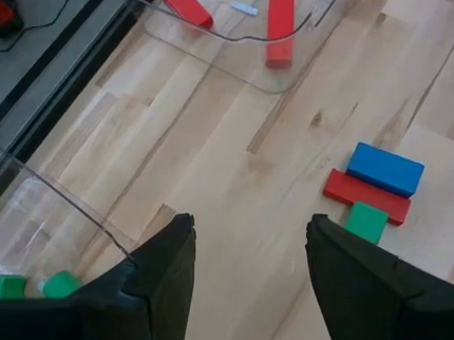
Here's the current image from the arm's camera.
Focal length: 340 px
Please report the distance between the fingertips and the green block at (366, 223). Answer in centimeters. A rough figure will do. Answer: 22
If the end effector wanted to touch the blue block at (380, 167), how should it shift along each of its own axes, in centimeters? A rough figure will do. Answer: 13 to the right; 5 down; 19 forward
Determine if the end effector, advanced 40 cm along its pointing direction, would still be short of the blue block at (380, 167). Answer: no
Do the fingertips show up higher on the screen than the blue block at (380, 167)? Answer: no
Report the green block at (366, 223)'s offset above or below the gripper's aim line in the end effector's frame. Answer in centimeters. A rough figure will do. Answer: 9 down
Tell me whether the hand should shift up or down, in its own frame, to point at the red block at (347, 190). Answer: down
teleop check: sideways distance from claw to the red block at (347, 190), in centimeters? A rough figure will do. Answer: 11 to the right
